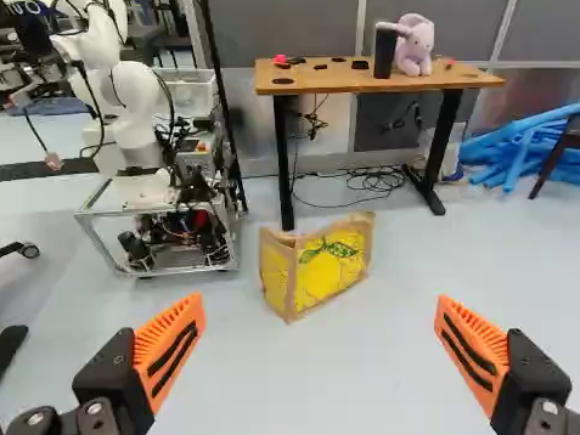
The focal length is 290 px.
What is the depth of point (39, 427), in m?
0.097
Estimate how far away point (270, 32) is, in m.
1.504
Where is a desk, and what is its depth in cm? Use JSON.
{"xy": [332, 83], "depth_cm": 116.7}
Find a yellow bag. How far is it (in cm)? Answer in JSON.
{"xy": [332, 259], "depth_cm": 117.4}
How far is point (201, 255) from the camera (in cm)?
136.0
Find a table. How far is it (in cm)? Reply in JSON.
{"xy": [308, 83], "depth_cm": 116.6}
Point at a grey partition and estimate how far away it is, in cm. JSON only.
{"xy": [272, 0], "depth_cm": 142.7}
